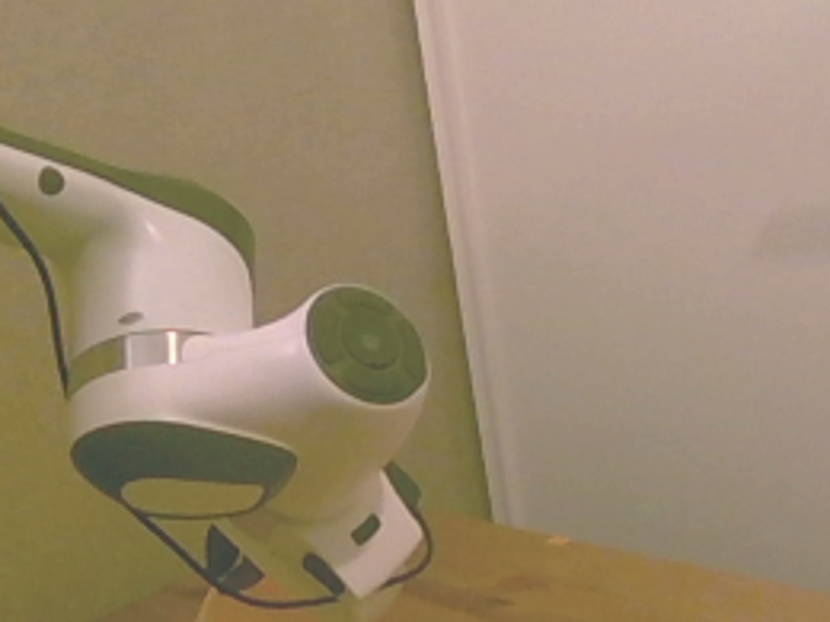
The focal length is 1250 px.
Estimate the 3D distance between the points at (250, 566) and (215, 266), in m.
0.260
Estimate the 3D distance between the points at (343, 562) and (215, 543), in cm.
15.9
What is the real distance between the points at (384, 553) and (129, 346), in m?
0.209
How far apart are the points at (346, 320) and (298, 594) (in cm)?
24.9
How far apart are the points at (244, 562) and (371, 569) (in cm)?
14.2
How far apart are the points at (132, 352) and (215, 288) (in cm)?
5.8
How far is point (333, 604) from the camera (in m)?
0.778
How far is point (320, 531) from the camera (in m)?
0.721
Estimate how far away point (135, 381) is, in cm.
60.2
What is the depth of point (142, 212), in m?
0.643
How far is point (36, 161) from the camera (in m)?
0.600
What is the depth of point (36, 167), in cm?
59.7
